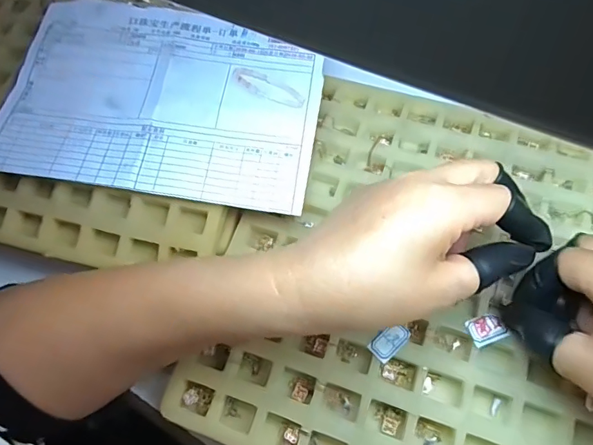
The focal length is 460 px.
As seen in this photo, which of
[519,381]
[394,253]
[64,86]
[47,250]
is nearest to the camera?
[394,253]

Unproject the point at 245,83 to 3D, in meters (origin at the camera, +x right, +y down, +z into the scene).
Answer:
(-0.035, -0.097, 0.320)

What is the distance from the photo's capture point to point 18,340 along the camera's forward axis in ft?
0.727

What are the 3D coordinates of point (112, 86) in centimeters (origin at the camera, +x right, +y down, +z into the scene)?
(-12.8, -9.5, 32.1)

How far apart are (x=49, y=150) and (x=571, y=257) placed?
306mm

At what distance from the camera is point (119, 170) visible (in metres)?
0.290

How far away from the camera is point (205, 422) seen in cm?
25.5

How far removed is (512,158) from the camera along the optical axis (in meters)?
0.316

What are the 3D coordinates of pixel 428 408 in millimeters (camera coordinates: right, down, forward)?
(72, 101, 251)

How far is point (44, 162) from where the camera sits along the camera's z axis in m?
0.290

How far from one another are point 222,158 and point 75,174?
9.2 cm

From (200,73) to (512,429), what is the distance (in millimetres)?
293

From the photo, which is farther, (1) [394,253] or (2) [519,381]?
(2) [519,381]

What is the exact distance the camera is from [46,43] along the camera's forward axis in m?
0.330

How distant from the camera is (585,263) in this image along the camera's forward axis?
216 mm

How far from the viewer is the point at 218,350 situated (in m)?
0.280

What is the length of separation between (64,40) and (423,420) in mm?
346

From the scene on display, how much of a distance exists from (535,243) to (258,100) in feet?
0.633

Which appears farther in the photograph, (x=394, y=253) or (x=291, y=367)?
(x=291, y=367)

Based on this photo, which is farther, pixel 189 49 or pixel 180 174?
pixel 189 49

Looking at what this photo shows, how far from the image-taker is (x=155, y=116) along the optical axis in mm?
308

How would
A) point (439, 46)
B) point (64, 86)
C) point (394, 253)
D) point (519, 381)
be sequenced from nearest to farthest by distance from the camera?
1. point (394, 253)
2. point (519, 381)
3. point (64, 86)
4. point (439, 46)

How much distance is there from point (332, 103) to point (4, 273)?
0.839 feet
